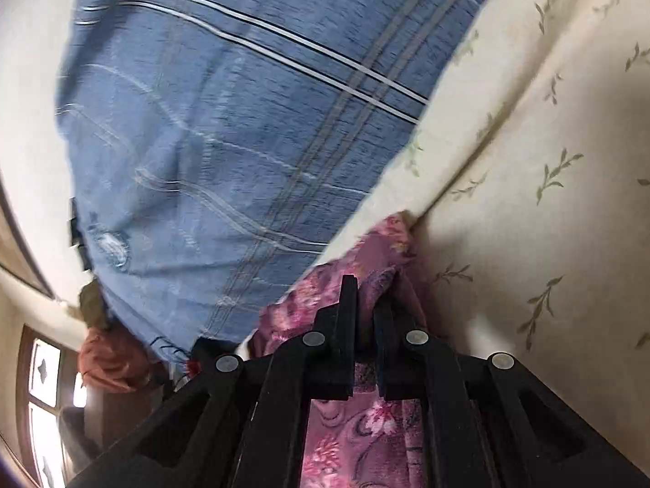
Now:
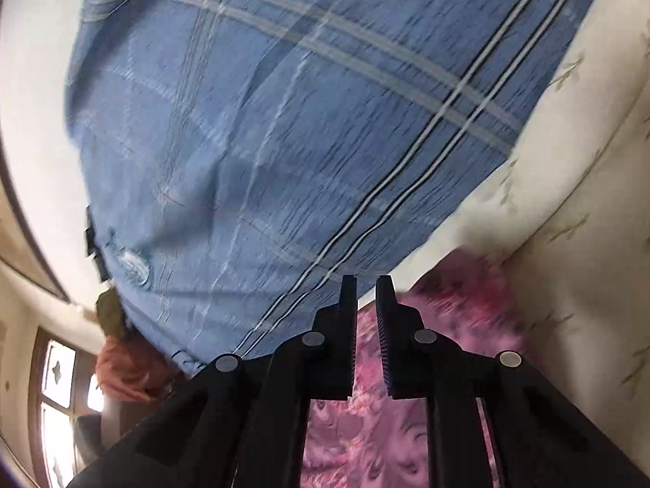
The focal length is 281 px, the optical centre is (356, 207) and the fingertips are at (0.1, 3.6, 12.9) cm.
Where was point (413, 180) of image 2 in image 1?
[335, 152]
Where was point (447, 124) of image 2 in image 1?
[357, 103]
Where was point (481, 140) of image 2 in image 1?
[389, 114]
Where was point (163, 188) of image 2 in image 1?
[138, 169]
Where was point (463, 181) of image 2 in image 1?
[379, 152]
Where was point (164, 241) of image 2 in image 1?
[139, 221]
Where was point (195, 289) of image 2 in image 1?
[166, 267]
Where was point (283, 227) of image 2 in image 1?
[234, 200]
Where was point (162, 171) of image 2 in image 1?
[137, 154]
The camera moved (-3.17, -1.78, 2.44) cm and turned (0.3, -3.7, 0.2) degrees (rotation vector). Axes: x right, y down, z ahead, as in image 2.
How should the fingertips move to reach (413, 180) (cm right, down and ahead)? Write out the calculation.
Same point in image 1: (335, 152)
Lens distortion: small
Without the rotation = (335, 152) rotated by (-0.3, 3.7, -0.2) degrees = (353, 154)
Parallax in x = 353 - 413 = -60 px
Pixels from centre = 353 - 356 = -3 px
Depth = (focal length × move right - pixels from centre × move ahead) / parallax = (281 × (-3.17) - (-3) × 2.44) / (-60) = (-890.77 - (-7.32)) / (-60) = -883.45 / (-60) = 14.7 cm
Right of the camera = (x - centre x) × depth / focal length = (413 - 356) × 14.7 / 281 = 3.0 cm
Down from the camera = (y - centre y) × depth / focal length = (180 - 207) × 14.7 / 281 = -1.4 cm
From the fingertips = (right, down, depth) - fingertips = (3.0, -1.4, 14.7) - (0.1, 3.6, 12.9) = (2.9, -5.0, 1.8) cm
Between the fingers? no
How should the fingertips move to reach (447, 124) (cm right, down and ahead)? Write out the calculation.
Same point in image 1: (357, 103)
Lens distortion: too large to triangulate
Depth by eye ≈ 11.9 cm
Right of the camera ≈ 4.1 cm
Down from the camera ≈ -3.8 cm
From the fingertips = (right, down, depth) - fingertips = (4.1, -3.8, 11.9) - (0.1, 3.6, 12.9) = (4.0, -7.4, -1.0) cm
Between the fingers? no
